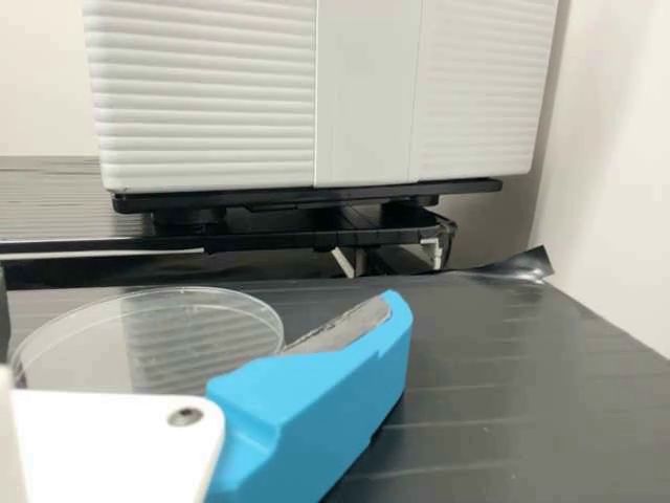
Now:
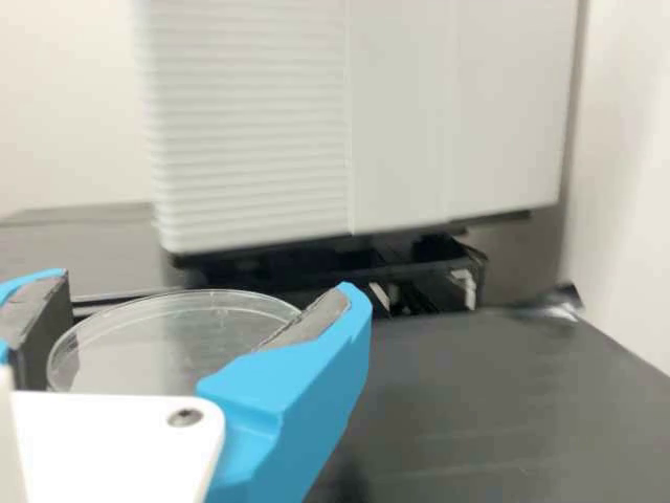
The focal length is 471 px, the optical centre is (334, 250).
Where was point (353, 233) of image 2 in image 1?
[318, 185]
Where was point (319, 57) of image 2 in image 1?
out of view
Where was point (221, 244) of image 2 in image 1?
[171, 188]
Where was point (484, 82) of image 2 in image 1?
[466, 30]
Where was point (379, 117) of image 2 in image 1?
[352, 60]
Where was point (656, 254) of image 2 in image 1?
[627, 225]
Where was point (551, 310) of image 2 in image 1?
[519, 274]
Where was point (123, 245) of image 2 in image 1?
[71, 193]
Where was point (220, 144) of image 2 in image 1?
[173, 73]
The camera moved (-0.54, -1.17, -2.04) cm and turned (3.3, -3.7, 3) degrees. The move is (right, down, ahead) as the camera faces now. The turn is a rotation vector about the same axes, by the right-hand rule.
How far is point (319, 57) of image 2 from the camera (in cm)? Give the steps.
Same point in image 1: out of view, so can't triangulate
Depth ≈ 29.3 cm
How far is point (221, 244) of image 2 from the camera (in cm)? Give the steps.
Same point in image 1: (171, 188)
Lens distortion: small
Without the rotation = (171, 188) rotated by (-3.3, 3.7, -3) degrees = (203, 224)
Shift in y = 224 - 244 = -20 px
Pixels from centre = 224 - 250 = -26 px
Depth = (focal length · move down - pixels from centre · move ahead) / shift = (471 · (-1.17) - (-26) · (-2.04)) / (-20) = (-551.07 - 53.04) / (-20) = -604.11 / (-20) = 30.2 cm
